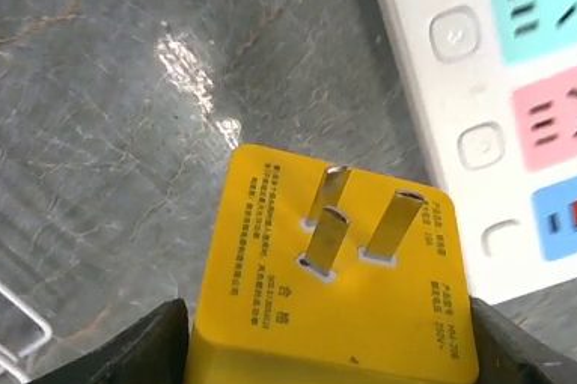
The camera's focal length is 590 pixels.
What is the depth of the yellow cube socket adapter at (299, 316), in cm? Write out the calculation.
True size ≈ 5.8 cm
Opposite edges: (199, 296), (474, 351)
Size in the image = √((474 - 199)² + (351 - 296)²) = 280 px
Distance from the camera = focal length · true size / size in the image = 590 · 5.8 / 280 = 12.2 cm
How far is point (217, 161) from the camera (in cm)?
24.4
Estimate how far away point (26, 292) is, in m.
0.267
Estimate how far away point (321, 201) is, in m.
0.131
